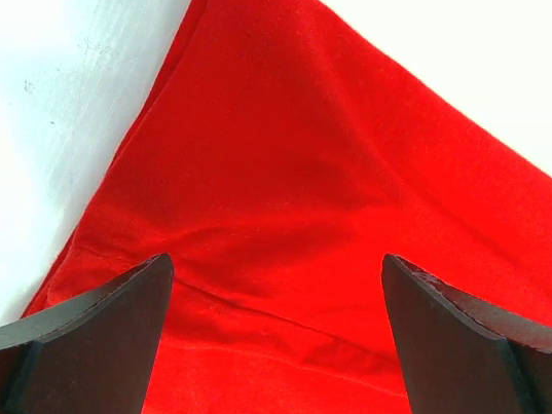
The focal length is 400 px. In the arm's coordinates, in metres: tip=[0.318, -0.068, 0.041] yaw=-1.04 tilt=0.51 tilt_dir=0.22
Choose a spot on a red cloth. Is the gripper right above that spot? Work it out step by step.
Red cloth: pixel (285, 158)
Where the gripper would land: (267, 236)
Error right in the image ~ 0.008 m
Error up in the image ~ 0.032 m
Image right, in the arm's axes = (cos(yaw), sin(yaw)) = (cos(-1.04), sin(-1.04)) = (0.506, -0.862)
Image up, in the arm's axes = (-sin(yaw), cos(yaw)) = (0.862, 0.506)
Move = error right * image right + error up * image up = 0.008 * (0.506, -0.862) + 0.032 * (0.862, 0.506) = (0.032, 0.009) m
Target = tip + move = (0.318, -0.068) + (0.032, 0.009) = (0.350, -0.059) m
Length of the move = sqrt(0.032**2 + 0.009**2) = 0.033 m
Lined up (within 0.02 m)? 0.033 >= 0.02, so no
